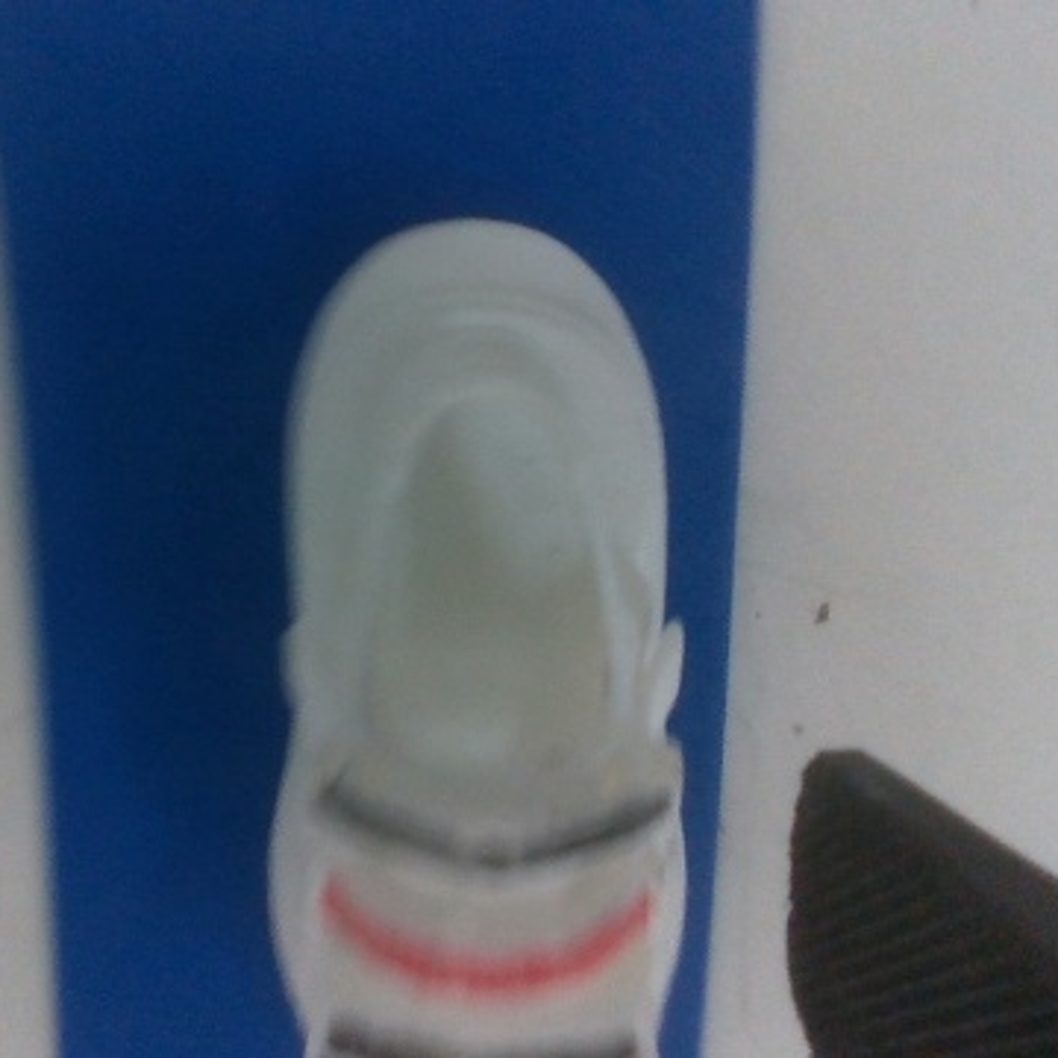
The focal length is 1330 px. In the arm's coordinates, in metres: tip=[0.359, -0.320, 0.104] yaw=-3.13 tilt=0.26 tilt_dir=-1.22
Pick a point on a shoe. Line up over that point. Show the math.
Shoe: at (486, 559)
Where the gripper would land: (415, 708)
Offset right in the picture ≈ 0.010 m
Offset up in the picture ≈ 0.018 m
Picture right, in the arm's axes = (cos(yaw), sin(yaw)) = (cos(-3.13), sin(-3.13)) = (-1.000, -0.012)
Picture up, in the arm's axes = (-sin(yaw), cos(yaw)) = (0.012, -1.000)
Move = offset right × picture right + offset up × picture up = 0.010 × (-1.000, -0.012) + 0.018 × (0.012, -1.000) = (-0.010, -0.018) m
Goal = tip + move = (0.359, -0.320) + (-0.010, -0.018) = (0.349, -0.338) m
Length of the move = √((-0.010)² + (-0.018)²) = 0.021 m
Lined up before the move (within 0.02 m)? 0.021 ≥ 0.02, so no
